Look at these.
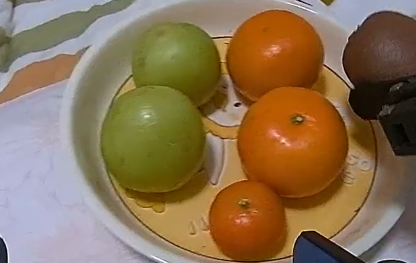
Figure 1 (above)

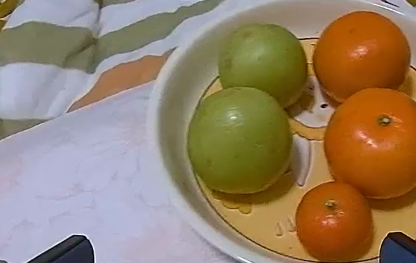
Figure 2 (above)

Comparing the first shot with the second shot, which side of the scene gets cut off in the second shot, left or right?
Right.
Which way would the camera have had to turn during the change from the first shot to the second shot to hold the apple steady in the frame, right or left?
Right.
